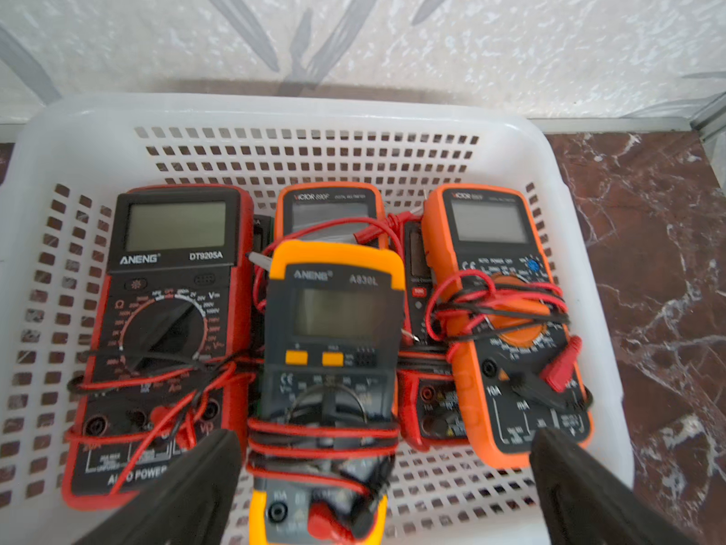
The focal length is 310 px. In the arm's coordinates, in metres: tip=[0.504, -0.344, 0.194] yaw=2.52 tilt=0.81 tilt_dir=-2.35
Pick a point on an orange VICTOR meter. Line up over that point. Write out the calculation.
Orange VICTOR meter: at (507, 321)
Spot straight below the gripper: (366, 422)
Gap right in the image ≈ 0.088 m
Gap up in the image ≈ 0.051 m
Image right, in the arm's axes = (cos(yaw), sin(yaw)) = (cos(2.52), sin(2.52)) = (-0.813, 0.582)
Image up, in the arm's axes = (-sin(yaw), cos(yaw)) = (-0.582, -0.813)
Move = gap right × image right + gap up × image up = 0.088 × (-0.813, 0.582) + 0.051 × (-0.582, -0.813) = (-0.101, 0.010) m
New position = tip + move = (0.504, -0.344) + (-0.101, 0.010) = (0.403, -0.334) m
Distance to move = √((-0.101)² + 0.010²) = 0.101 m
Lined up before moving (within 0.02 m)? 0.101 ≥ 0.02, so no
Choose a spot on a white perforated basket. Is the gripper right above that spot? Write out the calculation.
White perforated basket: at (281, 107)
Spot straight below the gripper: (366, 422)
Gap right in the image ≈ -0.059 m
Gap up in the image ≈ 0.183 m
Image right, in the arm's axes = (cos(yaw), sin(yaw)) = (cos(2.52), sin(2.52)) = (-0.813, 0.582)
Image up, in the arm's axes = (-sin(yaw), cos(yaw)) = (-0.582, -0.813)
Move = gap right × image right + gap up × image up = -0.059 × (-0.813, 0.582) + 0.183 × (-0.582, -0.813) = (-0.059, -0.183) m
New position = tip + move = (0.504, -0.344) + (-0.059, -0.183) = (0.445, -0.527) m
Distance to move = √((-0.059)² + (-0.183)²) = 0.192 m
Lined up (within 0.02 m)? 0.192 ≥ 0.02, so no
